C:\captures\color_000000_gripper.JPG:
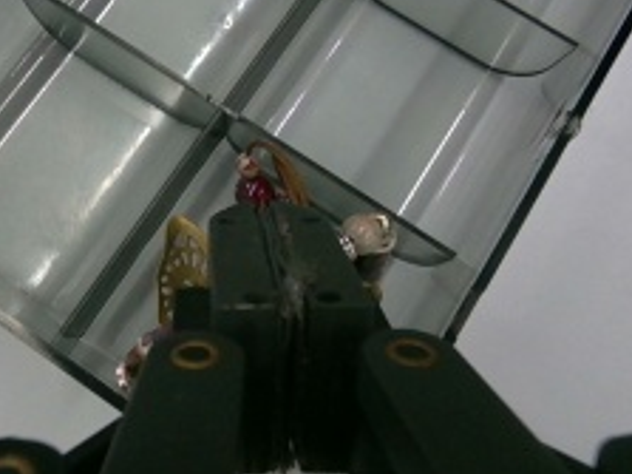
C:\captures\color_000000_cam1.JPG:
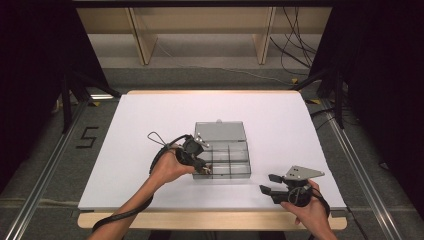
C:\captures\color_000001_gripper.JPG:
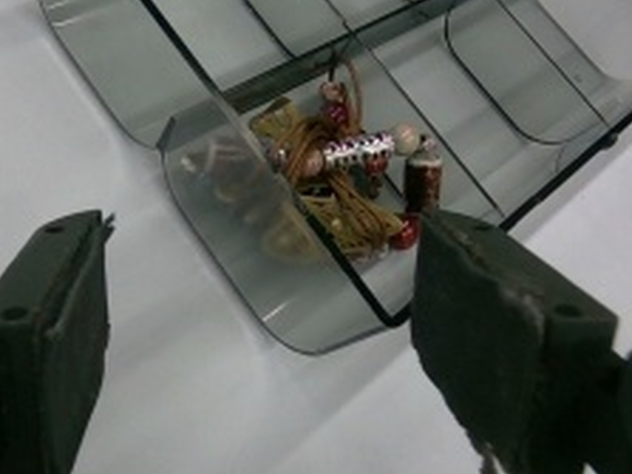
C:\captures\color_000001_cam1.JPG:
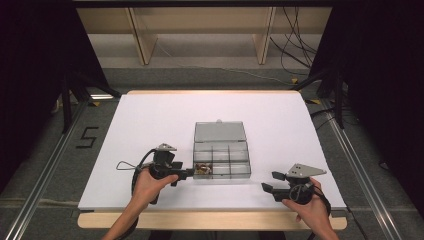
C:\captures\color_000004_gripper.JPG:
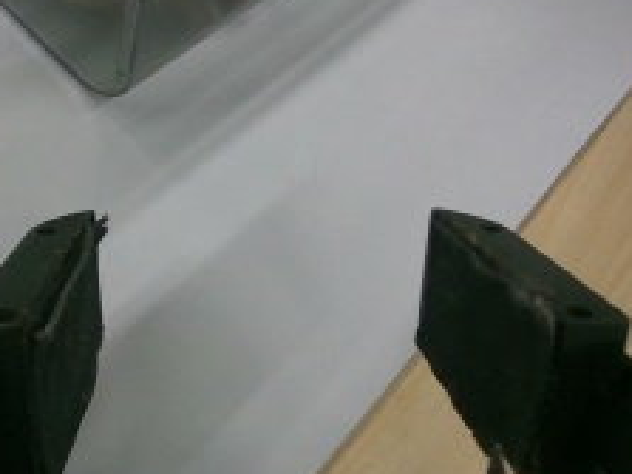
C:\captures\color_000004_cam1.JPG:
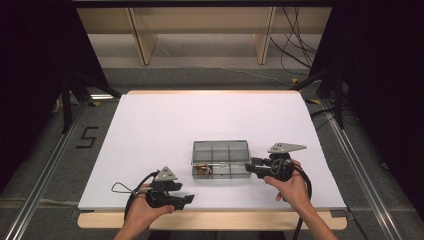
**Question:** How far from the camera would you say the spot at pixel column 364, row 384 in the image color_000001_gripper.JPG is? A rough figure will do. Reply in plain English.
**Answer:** About 159 millimetres.

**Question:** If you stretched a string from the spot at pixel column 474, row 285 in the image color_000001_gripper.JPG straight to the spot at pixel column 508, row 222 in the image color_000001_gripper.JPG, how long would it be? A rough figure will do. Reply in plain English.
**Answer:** I get 60 millimetres.

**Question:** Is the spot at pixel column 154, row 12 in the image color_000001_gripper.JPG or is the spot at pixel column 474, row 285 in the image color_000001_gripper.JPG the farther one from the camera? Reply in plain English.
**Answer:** The spot at pixel column 154, row 12 in the image color_000001_gripper.JPG is more distant.

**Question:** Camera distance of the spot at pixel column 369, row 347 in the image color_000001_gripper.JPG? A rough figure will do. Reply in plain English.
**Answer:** Estimated at 164 millimetres.

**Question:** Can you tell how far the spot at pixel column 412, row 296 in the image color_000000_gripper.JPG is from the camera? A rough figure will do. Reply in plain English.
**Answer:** I'd say 162 millimetres.

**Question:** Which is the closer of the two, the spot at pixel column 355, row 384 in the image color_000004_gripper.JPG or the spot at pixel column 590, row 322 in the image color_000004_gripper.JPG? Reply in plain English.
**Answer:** The spot at pixel column 590, row 322 in the image color_000004_gripper.JPG is the nearer one.

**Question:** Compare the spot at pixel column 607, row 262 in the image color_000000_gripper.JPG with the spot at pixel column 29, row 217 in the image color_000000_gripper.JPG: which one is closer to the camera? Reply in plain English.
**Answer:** That's the spot at pixel column 29, row 217 in the image color_000000_gripper.JPG.

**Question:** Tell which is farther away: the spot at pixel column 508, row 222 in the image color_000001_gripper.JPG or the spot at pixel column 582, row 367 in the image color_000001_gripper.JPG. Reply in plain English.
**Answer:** The spot at pixel column 508, row 222 in the image color_000001_gripper.JPG, by depth.

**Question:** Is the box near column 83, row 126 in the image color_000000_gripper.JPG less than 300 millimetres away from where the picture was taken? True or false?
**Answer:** true

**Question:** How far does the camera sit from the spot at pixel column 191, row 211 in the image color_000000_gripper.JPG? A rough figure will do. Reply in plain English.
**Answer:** It's about 152 millimetres away.

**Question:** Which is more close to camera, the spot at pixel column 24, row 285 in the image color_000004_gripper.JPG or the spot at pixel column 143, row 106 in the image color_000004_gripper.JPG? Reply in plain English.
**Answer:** That's the spot at pixel column 24, row 285 in the image color_000004_gripper.JPG.

